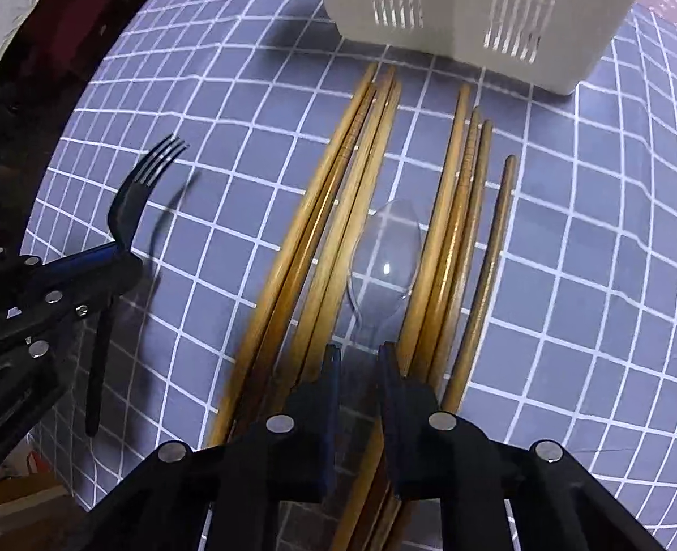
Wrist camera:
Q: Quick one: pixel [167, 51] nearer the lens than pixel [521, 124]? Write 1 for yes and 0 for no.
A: 0
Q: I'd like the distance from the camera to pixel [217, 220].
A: It's 6.9 in away.
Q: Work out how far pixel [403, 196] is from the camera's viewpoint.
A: 6.1 in or so.
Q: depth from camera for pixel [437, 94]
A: I'd estimate 6.2 in.
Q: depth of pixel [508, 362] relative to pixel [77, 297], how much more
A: Around 1.4 in deeper.
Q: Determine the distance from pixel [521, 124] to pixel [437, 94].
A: That's roughly 1.8 in.
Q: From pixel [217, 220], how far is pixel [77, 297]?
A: 3.4 in or so.
